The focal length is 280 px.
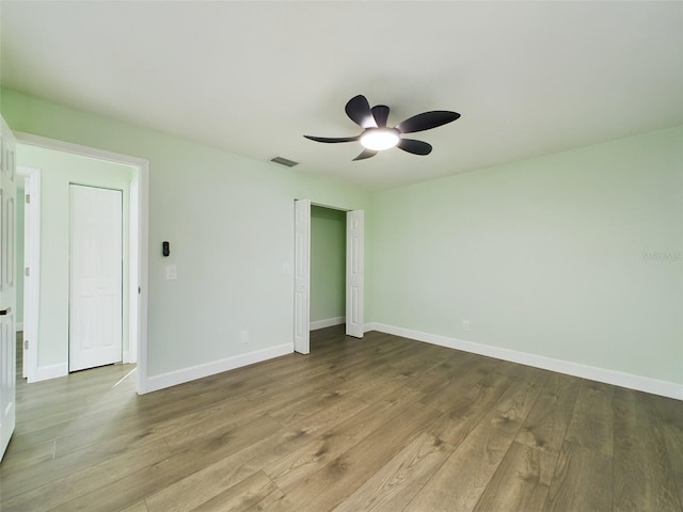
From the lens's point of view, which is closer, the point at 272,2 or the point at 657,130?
the point at 272,2

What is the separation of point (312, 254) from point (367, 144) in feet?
10.3

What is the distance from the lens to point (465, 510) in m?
1.41

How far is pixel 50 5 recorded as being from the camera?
1.37 metres

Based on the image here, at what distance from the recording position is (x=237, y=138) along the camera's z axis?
2824 millimetres

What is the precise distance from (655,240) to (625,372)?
1.35m

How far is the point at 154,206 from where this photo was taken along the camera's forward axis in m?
2.69

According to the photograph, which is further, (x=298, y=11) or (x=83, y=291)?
(x=83, y=291)

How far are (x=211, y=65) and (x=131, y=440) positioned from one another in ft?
8.50

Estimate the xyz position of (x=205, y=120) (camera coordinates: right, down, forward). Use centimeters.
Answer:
(-121, -121, 247)

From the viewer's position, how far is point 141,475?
1.61 m

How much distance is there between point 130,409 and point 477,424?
2.84 meters

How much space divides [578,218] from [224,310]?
13.5 ft

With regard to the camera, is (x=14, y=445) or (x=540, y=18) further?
(x=14, y=445)

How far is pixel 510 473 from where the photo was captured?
1.66 metres

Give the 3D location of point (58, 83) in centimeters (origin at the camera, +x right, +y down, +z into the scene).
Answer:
(-200, -122, 196)

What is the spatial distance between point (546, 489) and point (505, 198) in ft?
9.98

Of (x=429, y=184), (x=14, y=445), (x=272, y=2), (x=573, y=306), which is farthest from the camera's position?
(x=429, y=184)

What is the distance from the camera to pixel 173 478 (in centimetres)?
159

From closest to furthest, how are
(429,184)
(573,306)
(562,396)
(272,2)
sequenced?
1. (272,2)
2. (562,396)
3. (573,306)
4. (429,184)

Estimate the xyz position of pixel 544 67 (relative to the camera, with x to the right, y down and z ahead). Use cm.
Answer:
(131, -121, 179)

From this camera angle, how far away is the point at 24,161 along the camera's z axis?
2.75m

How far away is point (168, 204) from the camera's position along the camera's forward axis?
9.09ft
